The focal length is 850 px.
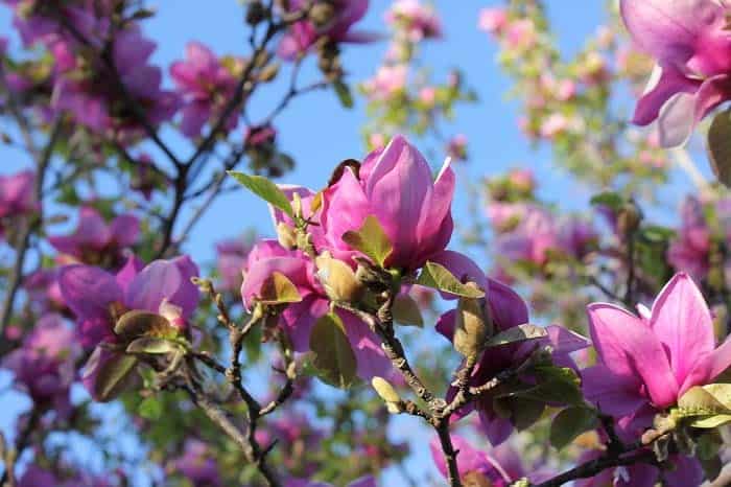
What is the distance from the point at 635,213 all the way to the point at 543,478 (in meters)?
1.01

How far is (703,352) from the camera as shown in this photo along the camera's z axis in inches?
39.0

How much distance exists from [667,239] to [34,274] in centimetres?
214

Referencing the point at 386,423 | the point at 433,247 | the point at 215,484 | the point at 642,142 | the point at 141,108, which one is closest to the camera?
the point at 433,247

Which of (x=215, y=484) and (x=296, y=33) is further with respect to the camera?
(x=215, y=484)

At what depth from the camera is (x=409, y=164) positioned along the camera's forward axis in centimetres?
96

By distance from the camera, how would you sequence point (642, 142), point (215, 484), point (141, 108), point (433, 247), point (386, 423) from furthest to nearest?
point (642, 142), point (386, 423), point (215, 484), point (141, 108), point (433, 247)

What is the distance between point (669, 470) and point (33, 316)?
9.68 feet

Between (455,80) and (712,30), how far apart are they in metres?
5.93

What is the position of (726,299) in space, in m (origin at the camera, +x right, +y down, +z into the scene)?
(0.99, 0.15, 2.33)

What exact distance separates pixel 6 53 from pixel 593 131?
4936mm

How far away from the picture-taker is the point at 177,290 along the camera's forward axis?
4.34 ft

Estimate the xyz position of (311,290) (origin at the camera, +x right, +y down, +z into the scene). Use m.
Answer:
(-0.07, 0.06, 1.11)

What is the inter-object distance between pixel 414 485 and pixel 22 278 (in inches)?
62.1

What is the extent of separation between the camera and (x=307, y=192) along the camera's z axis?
1.10 m

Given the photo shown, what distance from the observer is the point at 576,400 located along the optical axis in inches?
39.4

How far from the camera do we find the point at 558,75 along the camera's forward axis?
25.5 ft

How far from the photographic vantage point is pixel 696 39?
3.77ft

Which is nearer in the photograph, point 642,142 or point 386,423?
point 386,423

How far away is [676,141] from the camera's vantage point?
3.82 ft

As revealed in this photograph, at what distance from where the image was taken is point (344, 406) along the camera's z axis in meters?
4.23

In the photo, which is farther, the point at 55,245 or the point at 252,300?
the point at 55,245

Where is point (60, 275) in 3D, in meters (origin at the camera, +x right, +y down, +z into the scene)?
(-0.49, 0.05, 1.36)
